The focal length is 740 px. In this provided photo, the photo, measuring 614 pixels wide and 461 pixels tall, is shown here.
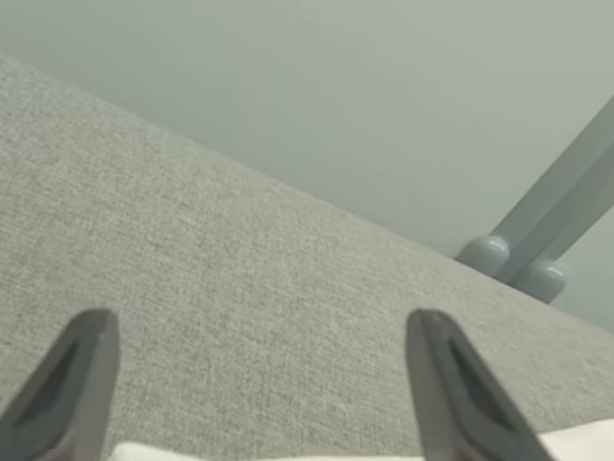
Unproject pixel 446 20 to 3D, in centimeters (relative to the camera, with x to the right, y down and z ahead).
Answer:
(10.3, -15.6, 57.3)

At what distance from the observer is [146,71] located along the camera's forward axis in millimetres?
604

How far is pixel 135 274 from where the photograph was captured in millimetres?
234

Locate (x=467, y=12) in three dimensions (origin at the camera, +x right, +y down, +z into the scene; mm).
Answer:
(118, -160, 570)

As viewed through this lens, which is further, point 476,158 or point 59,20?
point 476,158

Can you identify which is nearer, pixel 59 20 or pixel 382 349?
pixel 382 349

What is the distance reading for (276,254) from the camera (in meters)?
0.285

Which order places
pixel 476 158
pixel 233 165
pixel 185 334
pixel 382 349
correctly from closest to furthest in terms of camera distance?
pixel 185 334, pixel 382 349, pixel 233 165, pixel 476 158

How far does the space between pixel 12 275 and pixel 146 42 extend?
0.417 meters

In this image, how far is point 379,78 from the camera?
0.602 m

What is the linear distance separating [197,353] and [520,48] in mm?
448

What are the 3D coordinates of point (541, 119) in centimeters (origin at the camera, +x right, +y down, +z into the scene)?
(18.8, -8.8, 61.9)

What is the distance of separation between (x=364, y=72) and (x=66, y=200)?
391 millimetres

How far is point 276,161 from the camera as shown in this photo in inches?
25.54

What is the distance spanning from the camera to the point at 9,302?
7.89 inches

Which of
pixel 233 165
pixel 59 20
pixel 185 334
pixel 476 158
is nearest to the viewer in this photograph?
pixel 185 334

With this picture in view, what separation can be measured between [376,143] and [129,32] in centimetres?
22.1

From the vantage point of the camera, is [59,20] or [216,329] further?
[59,20]

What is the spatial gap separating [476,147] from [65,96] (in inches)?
16.02

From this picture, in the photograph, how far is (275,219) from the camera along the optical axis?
0.308 metres

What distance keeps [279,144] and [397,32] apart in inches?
5.26

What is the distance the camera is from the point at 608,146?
634 mm

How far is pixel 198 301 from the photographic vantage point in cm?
23.9
